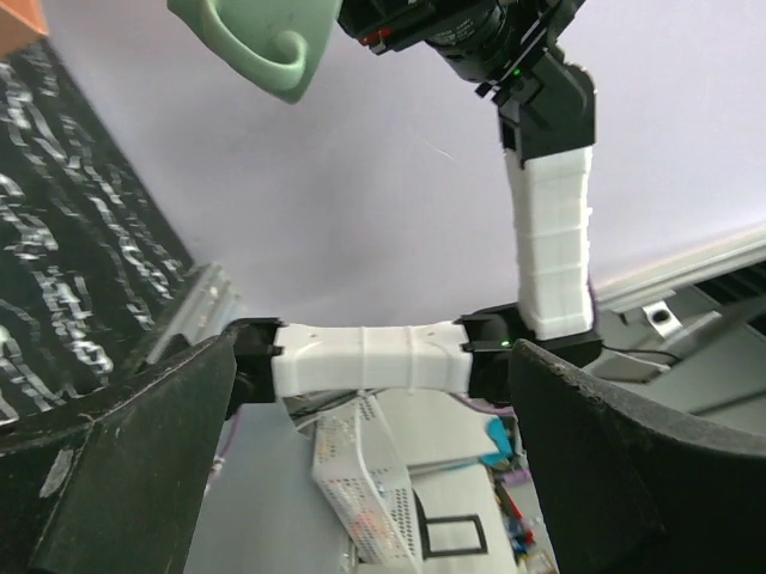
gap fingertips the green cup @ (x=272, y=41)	5.1 in.
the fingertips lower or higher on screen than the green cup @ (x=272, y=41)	Lower.
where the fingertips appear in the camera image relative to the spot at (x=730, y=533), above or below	Above.
